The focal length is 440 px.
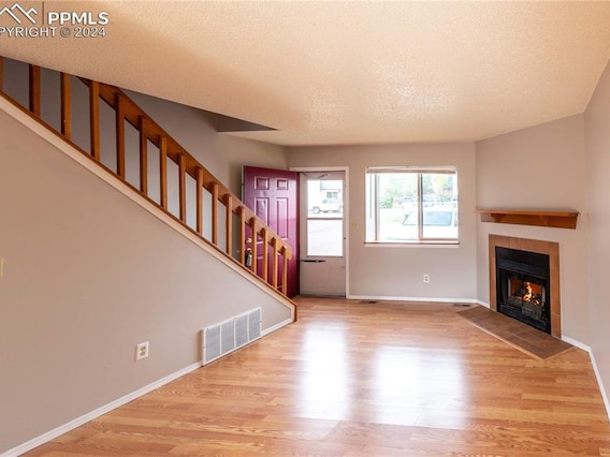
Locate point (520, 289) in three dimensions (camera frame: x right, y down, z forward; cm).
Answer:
(263, 74, 531)

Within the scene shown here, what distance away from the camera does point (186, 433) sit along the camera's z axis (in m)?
2.75

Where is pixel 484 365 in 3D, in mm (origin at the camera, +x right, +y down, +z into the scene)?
(1564, 1190, 3787)

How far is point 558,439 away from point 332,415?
137 cm

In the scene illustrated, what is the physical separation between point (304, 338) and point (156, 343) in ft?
5.64

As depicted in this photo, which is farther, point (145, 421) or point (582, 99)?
point (582, 99)

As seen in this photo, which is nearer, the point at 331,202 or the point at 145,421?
the point at 145,421

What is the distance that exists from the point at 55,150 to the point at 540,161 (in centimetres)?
452

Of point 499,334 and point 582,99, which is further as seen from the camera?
point 499,334

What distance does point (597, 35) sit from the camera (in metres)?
2.24

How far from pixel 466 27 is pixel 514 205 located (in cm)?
353

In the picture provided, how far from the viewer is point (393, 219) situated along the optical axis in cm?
662

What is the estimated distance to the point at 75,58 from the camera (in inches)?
102

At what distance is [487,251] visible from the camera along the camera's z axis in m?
5.79

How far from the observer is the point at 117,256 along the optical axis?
312 cm

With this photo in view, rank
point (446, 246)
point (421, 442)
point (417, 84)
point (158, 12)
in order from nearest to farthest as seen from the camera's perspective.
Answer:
point (158, 12)
point (421, 442)
point (417, 84)
point (446, 246)

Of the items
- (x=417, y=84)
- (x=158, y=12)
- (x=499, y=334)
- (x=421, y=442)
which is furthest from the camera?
(x=499, y=334)

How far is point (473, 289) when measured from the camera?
617cm

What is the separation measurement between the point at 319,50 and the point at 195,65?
81 cm

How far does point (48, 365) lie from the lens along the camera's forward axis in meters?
2.68

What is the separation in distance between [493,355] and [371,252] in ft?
9.09

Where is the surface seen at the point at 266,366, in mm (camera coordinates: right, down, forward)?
(-335, 1222, 3916)

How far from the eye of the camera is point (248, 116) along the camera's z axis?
4315mm
